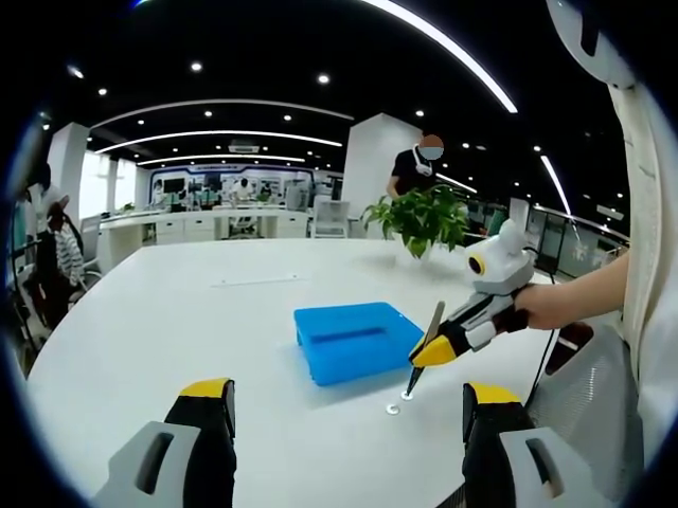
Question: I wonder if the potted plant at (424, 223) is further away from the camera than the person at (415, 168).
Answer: nope

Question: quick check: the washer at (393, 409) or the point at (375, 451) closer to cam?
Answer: point at (375, 451)

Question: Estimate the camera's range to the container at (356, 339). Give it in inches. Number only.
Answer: 14.5

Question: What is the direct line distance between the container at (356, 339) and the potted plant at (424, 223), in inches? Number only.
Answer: 19.9

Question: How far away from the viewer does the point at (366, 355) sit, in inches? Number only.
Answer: 10.5

